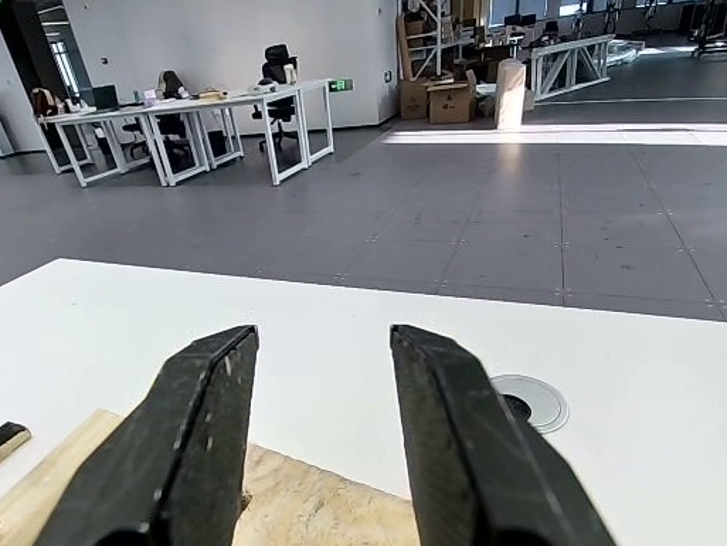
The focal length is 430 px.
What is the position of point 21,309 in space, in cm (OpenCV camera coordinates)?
(-42.1, 4.5, 49.8)

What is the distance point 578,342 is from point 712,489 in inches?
5.26

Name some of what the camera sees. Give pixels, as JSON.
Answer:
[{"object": "round cable grommet", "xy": [517, 402]}]

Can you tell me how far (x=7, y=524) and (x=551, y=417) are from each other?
13.21 inches

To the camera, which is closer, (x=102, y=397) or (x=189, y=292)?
(x=102, y=397)

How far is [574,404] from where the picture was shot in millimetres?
295

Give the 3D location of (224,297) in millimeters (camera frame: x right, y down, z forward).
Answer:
(-157, 27, 475)

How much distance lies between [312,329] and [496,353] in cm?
16.3

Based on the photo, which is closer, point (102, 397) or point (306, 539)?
point (306, 539)

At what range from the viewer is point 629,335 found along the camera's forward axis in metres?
0.353

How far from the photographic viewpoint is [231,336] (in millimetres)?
82

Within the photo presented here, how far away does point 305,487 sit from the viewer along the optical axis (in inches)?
8.62

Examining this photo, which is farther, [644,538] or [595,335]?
[595,335]

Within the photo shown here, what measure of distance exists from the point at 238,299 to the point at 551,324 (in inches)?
12.17

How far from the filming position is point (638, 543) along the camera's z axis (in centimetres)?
21.0

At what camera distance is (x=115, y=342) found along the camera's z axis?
41.8 cm

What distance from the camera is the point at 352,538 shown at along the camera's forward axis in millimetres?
192

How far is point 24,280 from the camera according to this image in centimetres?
57.5
